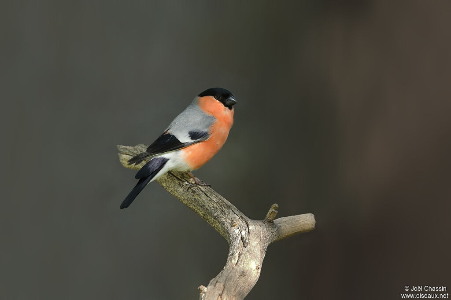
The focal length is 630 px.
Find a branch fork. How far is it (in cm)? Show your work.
Pixel: (231, 229)
Edges: (118, 145), (262, 260)
Apparent size = sqrt((262 - 118)**2 + (260 - 145)**2) = 184 px
Physical size ~ 16.9 cm
Depth = focal length * physical size / apparent size = 630 * 16.9 / 184 = 57.9 cm
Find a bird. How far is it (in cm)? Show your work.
Pixel: (187, 140)
Edges: (120, 205), (233, 96)
Apparent size = sqrt((233 - 120)**2 + (205 - 96)**2) = 157 px
Physical size ~ 15.3 cm
Depth = focal length * physical size / apparent size = 630 * 15.3 / 157 = 61.4 cm
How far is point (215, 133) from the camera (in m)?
0.62
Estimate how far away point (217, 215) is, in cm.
59.5
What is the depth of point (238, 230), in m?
0.57
